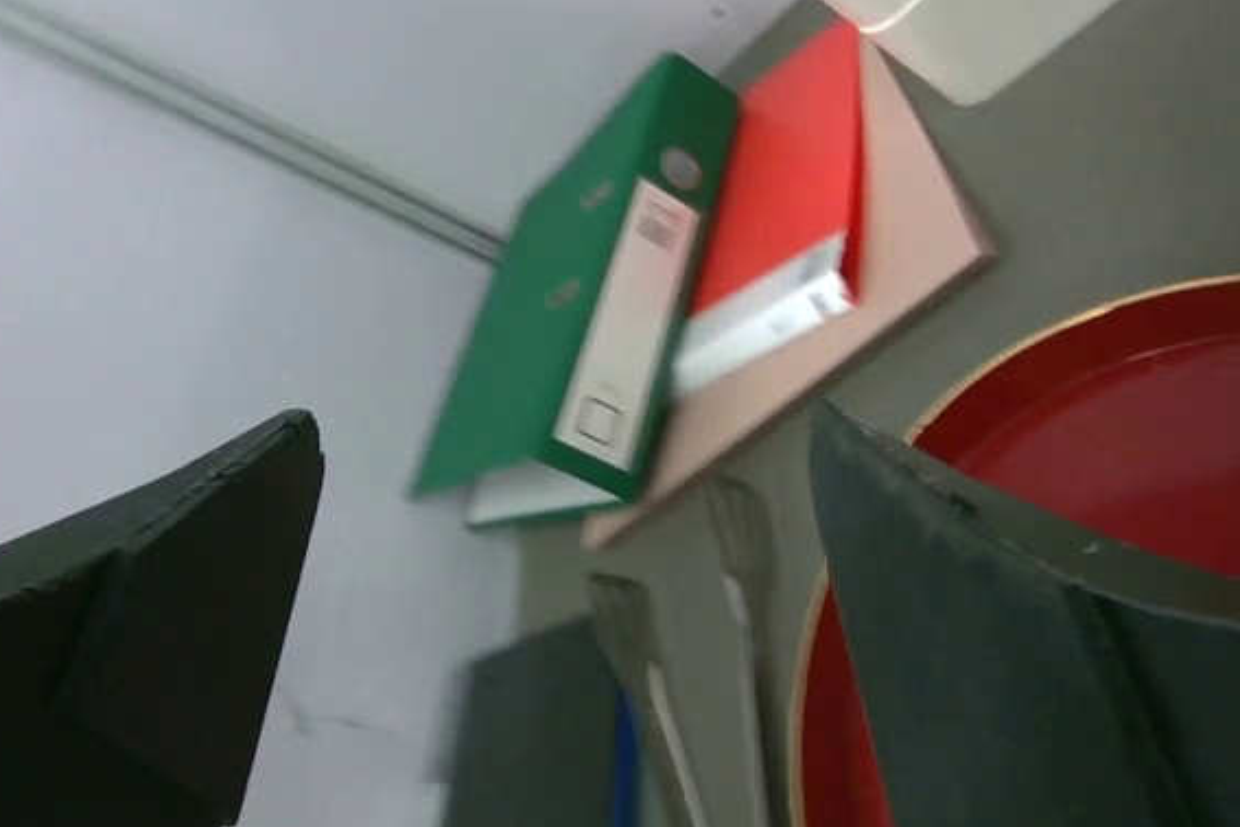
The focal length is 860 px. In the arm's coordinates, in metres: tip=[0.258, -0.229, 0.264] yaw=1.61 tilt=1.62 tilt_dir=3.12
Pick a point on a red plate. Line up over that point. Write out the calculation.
Red plate: at (1105, 421)
Spot straight below the gripper: (1235, 737)
Error right in the picture ≈ 0.014 m (measured parallel to the ground, though from here the point appears left of the landing spot)
Error up in the picture ≈ 0.107 m
Picture right, in the arm's axes = (cos(yaw), sin(yaw)) = (cos(1.61), sin(1.61)) = (-0.039, 0.999)
Picture up, in the arm's axes = (-sin(yaw), cos(yaw)) = (-0.999, -0.039)
Move = error right × picture right + error up × picture up = 0.014 × (-0.039, 0.999) + 0.107 × (-0.999, -0.039) = (-0.107, 0.010) m
Target = tip + move = (0.258, -0.229) + (-0.107, 0.010) = (0.151, -0.219) m
Length of the move = √((-0.107)² + 0.010²) = 0.107 m
Lined up before the move (within 0.02 m)? 0.107 ≥ 0.02, so no
